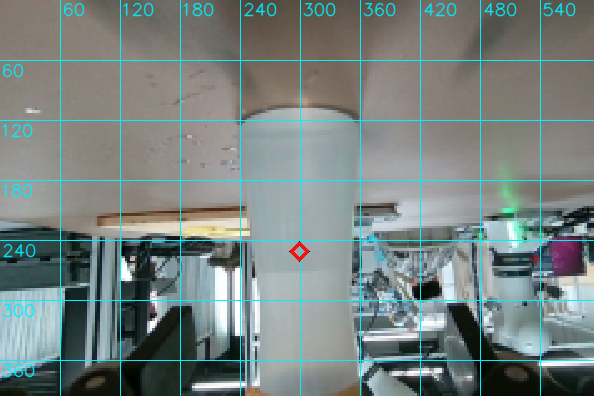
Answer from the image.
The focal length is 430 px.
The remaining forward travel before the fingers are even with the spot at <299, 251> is 0.057 m.
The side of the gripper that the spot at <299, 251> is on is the left.
